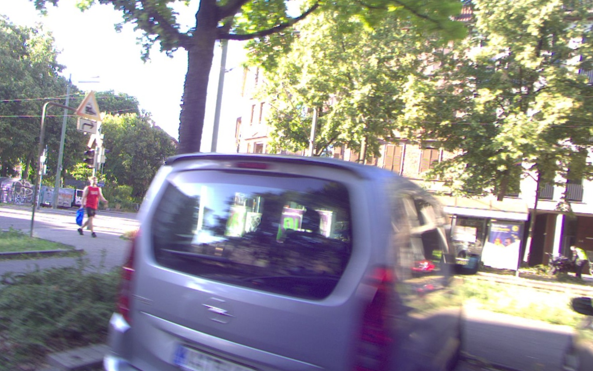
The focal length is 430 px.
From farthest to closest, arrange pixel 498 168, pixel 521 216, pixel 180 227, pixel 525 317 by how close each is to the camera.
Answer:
pixel 498 168, pixel 521 216, pixel 525 317, pixel 180 227

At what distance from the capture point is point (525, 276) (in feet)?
63.6

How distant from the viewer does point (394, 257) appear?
2042 millimetres

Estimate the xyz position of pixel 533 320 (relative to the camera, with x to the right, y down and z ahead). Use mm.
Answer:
(4217, 2350, 8062)

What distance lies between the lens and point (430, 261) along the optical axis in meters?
2.57

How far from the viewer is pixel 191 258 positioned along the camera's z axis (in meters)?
2.56

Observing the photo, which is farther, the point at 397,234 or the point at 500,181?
the point at 500,181

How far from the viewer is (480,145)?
19.1 metres

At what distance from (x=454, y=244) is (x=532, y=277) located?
58.1ft

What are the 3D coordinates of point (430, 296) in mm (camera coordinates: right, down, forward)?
(726, 589, 2407)

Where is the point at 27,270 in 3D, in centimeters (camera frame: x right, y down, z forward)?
(-450, 136, 672)

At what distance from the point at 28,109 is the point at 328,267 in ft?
119

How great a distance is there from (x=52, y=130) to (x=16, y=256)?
111 feet

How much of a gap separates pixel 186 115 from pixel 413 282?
4.34m

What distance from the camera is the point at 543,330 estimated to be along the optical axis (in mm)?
7291

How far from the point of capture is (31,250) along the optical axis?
27.2 ft

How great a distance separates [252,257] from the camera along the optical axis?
2.08 meters

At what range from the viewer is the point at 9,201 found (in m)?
27.5

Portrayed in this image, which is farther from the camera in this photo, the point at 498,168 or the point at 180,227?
the point at 498,168

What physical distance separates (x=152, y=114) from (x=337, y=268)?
194 feet

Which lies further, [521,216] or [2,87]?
[2,87]

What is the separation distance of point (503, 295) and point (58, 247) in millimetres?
9558

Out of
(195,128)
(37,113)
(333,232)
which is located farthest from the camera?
(37,113)
